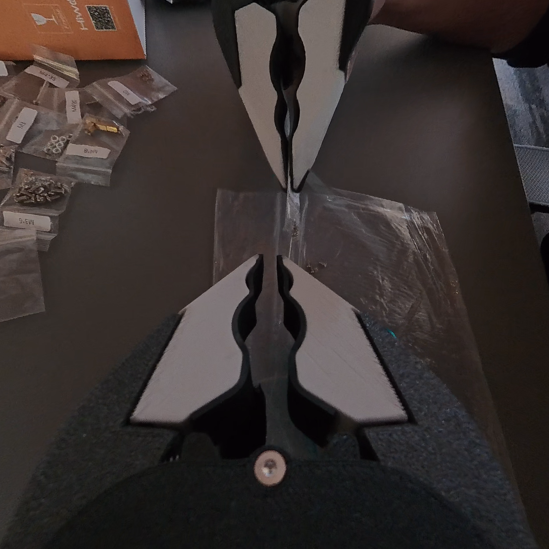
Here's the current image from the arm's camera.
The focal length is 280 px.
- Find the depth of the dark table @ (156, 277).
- 18.5 centimeters
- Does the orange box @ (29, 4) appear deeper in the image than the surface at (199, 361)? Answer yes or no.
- yes
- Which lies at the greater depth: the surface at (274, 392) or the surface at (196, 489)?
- the surface at (274, 392)
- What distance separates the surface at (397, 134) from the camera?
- 25.8 centimeters
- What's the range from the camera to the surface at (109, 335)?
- 16.8 centimeters
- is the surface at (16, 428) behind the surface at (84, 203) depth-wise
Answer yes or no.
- no
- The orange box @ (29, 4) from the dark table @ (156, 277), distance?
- 22.4 centimeters
